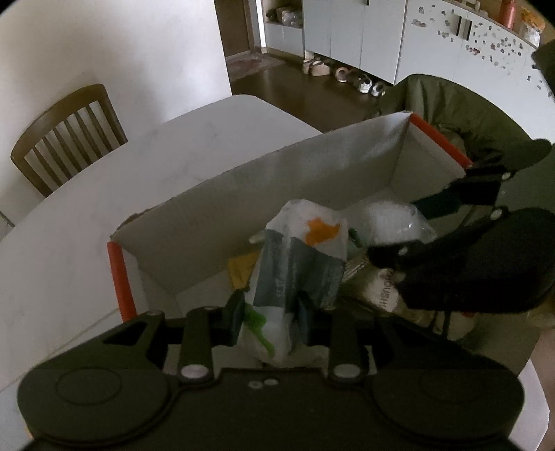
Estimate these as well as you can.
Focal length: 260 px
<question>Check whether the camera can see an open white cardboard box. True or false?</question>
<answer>true</answer>
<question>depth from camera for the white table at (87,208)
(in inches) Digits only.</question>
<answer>12.2</answer>
